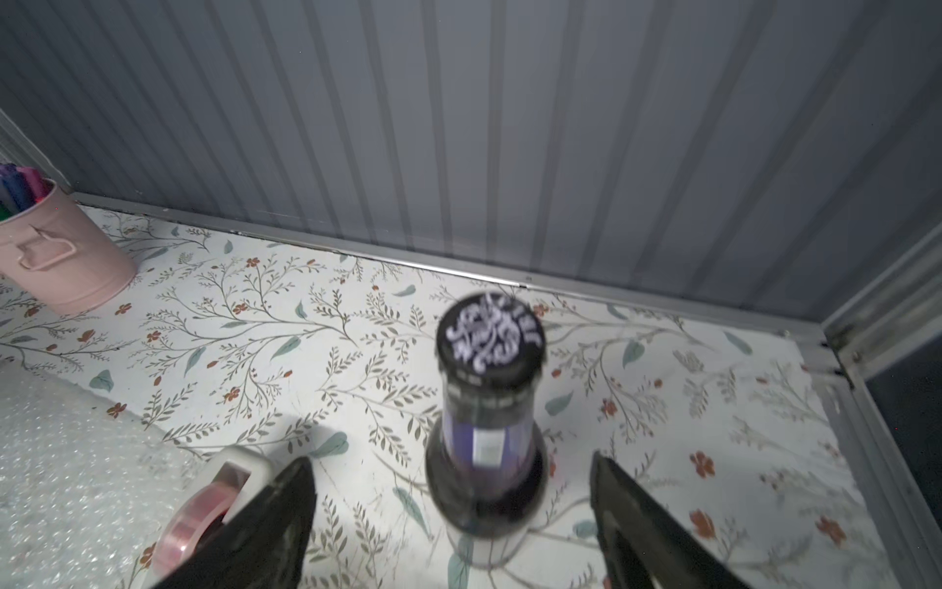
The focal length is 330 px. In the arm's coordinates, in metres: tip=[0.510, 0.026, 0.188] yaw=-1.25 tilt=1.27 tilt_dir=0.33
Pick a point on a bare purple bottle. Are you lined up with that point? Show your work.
Bare purple bottle: at (488, 338)
Where the gripper would land if lowered vertically: (461, 515)
Error right in the picture: about 0.009 m
Error up in the picture: about 0.016 m
Picture right, in the arm's axes = (cos(yaw), sin(yaw)) = (cos(-1.25), sin(-1.25)) = (0.315, -0.949)
Picture up, in the arm's axes = (-sin(yaw), cos(yaw)) = (0.949, 0.315)
Move = error right * picture right + error up * picture up = 0.009 * (0.315, -0.949) + 0.016 * (0.949, 0.315) = (0.018, -0.004) m
Goal = tip + move = (0.510, 0.026) + (0.018, -0.004) = (0.528, 0.022) m
Distance to move = sqrt(0.018^2 + (-0.004)^2) = 0.018 m
Lined up (within 0.02 m)? 0.018 < 0.02, so yes
